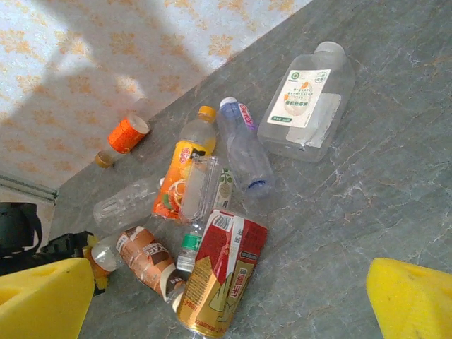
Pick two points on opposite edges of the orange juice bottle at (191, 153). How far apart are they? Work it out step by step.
Real span ≈ 20.0 cm
Opposite edges: (167, 217), (210, 107)
Span in pixels = √((210 − 167)² + (217 − 107)²) = 118 px
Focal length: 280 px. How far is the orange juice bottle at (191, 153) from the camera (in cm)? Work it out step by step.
Distance from the camera = focal length × real span ÷ span in pixels = 280 × 20.0 ÷ 118 = 47.5 cm
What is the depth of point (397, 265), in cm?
8.3
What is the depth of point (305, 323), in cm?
29.4
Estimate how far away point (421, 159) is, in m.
0.294
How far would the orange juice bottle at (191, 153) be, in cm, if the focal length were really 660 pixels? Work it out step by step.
Distance from the camera = focal length × real span ÷ span in pixels = 660 × 20.0 ÷ 118 = 111.9 cm
